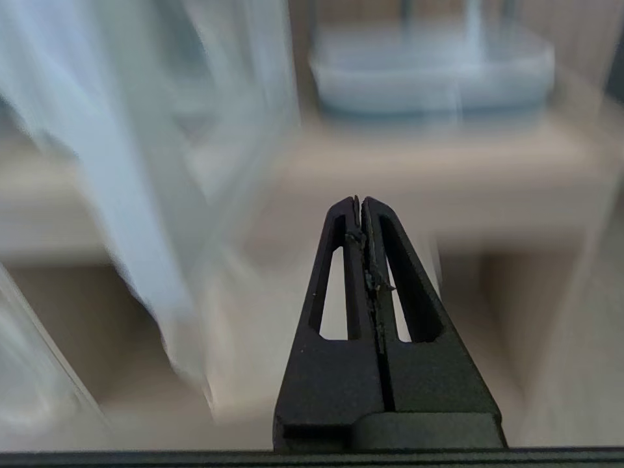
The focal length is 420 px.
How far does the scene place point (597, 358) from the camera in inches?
48.29

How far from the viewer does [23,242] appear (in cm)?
56.8

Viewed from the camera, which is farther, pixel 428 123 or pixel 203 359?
pixel 203 359

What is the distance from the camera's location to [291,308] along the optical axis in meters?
0.74

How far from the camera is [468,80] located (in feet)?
1.71

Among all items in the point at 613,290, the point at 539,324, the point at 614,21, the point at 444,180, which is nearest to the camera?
the point at 444,180

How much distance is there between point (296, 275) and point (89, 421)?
0.55 meters

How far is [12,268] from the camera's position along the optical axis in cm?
63.3

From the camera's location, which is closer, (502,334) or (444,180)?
(444,180)

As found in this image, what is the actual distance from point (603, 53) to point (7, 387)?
1552mm

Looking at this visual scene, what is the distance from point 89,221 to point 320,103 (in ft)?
1.14

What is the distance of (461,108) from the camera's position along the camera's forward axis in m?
0.55

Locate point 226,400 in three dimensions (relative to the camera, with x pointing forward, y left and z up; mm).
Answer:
(789, 161, -310)

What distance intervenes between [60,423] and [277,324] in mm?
515

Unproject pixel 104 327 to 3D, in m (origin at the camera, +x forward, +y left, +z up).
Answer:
(0.855, 0.420, -0.188)

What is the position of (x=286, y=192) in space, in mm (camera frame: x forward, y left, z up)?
(496, 31, 50)

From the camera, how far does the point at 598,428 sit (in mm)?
1078

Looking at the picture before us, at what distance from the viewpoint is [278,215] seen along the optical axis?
51.9 cm

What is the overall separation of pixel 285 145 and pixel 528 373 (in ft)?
1.94

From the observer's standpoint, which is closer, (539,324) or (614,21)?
(539,324)

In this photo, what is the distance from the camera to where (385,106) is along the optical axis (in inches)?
21.70

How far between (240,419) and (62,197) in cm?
54.2

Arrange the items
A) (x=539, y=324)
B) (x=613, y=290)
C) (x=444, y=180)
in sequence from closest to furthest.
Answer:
1. (x=444, y=180)
2. (x=539, y=324)
3. (x=613, y=290)
